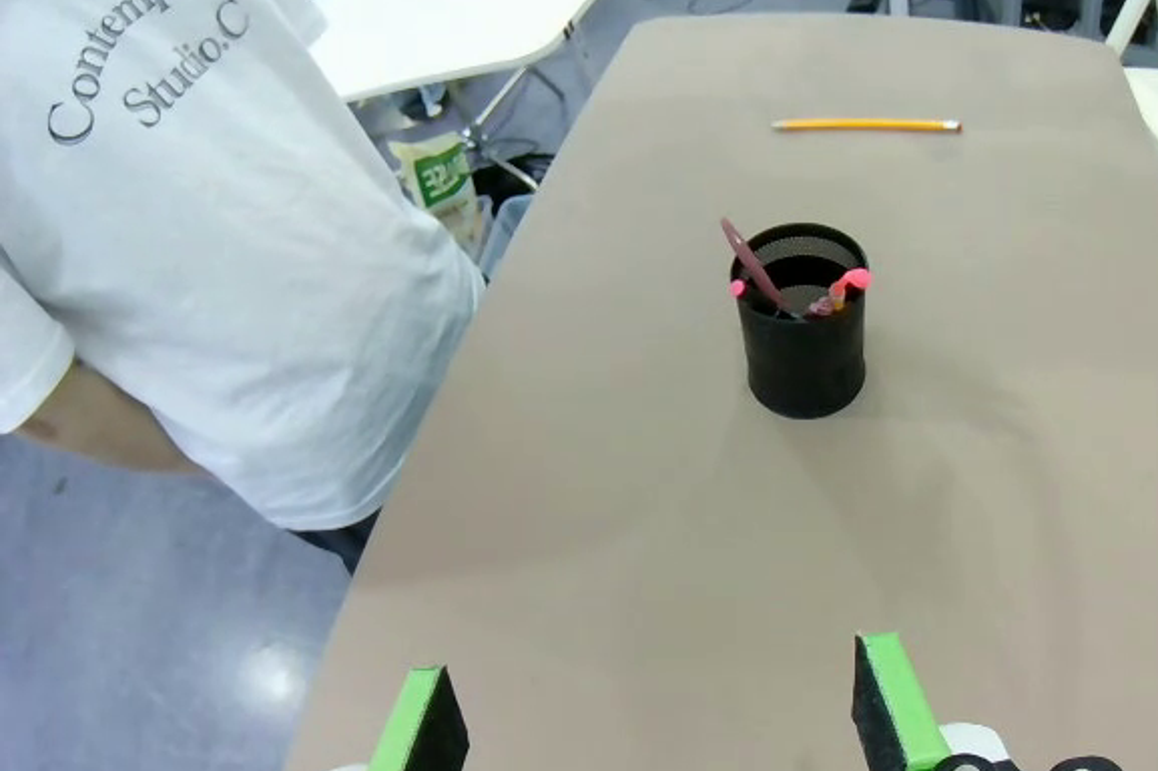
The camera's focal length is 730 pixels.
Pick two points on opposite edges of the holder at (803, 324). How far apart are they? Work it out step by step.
True size ≈ 12.8 cm
Opposite edges: (798, 223), (798, 418)
Size in the image = 418 − 223 = 195 px
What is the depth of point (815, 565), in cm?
43.0
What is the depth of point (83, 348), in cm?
44.2
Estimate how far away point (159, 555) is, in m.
1.848
